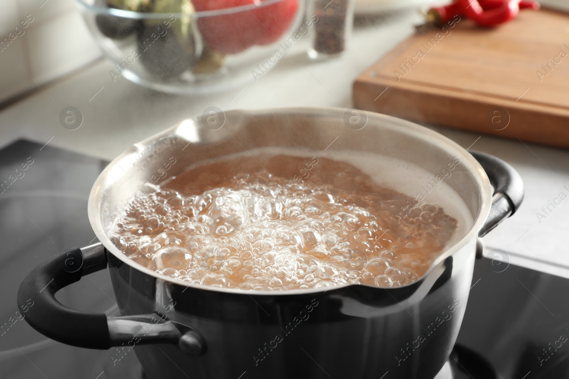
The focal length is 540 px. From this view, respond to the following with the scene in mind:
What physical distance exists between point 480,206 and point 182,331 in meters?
0.21

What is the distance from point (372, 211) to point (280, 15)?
375mm

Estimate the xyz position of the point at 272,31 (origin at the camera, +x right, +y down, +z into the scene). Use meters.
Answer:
(-0.02, -0.22, 0.75)

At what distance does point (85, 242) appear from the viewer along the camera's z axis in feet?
1.92

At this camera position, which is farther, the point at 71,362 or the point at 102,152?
the point at 102,152

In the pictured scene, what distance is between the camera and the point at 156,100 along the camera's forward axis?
31.2 inches

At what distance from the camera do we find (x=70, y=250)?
36 cm

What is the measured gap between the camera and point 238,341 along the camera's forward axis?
0.31m

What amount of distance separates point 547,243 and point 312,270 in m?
0.31

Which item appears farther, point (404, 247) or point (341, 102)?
point (341, 102)

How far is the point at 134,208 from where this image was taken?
0.46 meters

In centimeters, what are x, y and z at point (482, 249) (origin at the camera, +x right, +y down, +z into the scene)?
(15, 5, 40)

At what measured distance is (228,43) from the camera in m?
0.74

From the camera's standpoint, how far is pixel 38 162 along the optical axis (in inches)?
28.0

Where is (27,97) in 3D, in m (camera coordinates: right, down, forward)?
(-0.41, -0.15, 0.86)

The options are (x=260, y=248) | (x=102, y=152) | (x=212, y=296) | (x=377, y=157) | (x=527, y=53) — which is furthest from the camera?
(x=527, y=53)

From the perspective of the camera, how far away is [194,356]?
325 mm

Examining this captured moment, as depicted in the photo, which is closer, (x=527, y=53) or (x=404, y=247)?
(x=404, y=247)

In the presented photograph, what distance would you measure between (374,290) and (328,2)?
2.15ft

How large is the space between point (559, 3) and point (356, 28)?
0.38 meters

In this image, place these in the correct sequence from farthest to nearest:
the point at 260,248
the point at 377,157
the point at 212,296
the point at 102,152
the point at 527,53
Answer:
the point at 527,53 → the point at 102,152 → the point at 377,157 → the point at 260,248 → the point at 212,296

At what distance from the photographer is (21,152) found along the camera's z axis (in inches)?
28.6

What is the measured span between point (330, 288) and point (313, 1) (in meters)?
0.68
